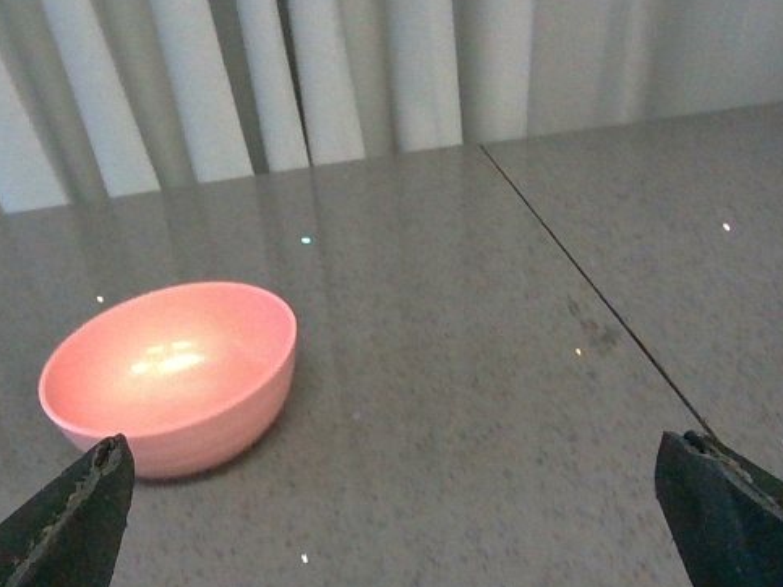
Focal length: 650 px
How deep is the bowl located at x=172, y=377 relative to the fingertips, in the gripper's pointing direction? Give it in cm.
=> 24.4
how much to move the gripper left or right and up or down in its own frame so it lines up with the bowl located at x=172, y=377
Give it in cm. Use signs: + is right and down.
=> [-10.0, 16.7]
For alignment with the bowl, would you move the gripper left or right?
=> left
